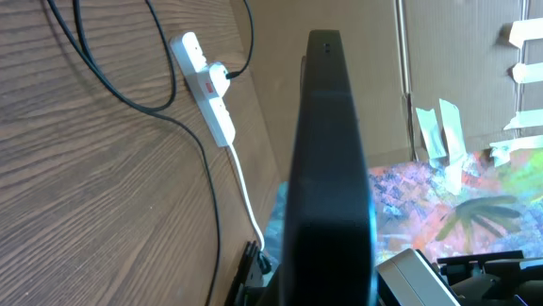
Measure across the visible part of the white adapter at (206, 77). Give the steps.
Actual span ≈ 20.2 cm
Edges: (185, 33), (235, 134)
Apparent span = sqrt((235 - 185)^2 + (134 - 33)^2) = 113 px
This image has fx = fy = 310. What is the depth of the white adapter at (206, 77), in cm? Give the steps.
Distance = focal length * actual span / apparent span = 310 * 20.2 / 113 = 55.4 cm
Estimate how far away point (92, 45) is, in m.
0.328
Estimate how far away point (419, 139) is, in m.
0.932
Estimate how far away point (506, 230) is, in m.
1.045
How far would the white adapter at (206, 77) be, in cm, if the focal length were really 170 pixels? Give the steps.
Distance = focal length * actual span / apparent span = 170 * 20.2 / 113 = 30.4 cm
